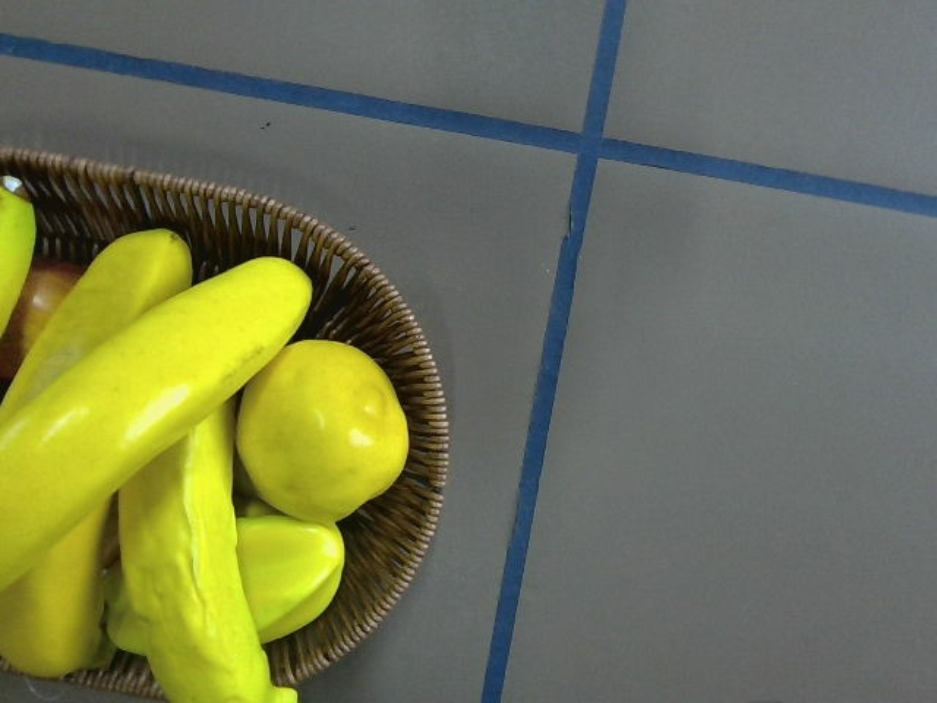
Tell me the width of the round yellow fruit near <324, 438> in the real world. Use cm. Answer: 7.0
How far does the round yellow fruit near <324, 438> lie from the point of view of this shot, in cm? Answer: 26.3
